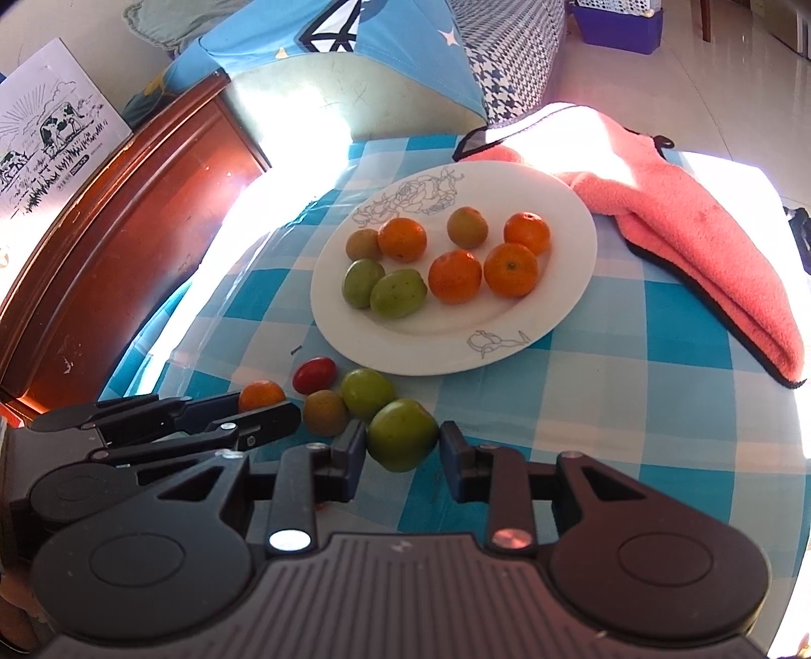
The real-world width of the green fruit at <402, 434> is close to 0.027 metres.
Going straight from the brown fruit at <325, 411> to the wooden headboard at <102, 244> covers 0.330 metres.
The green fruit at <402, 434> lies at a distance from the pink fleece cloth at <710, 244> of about 0.200 metres.
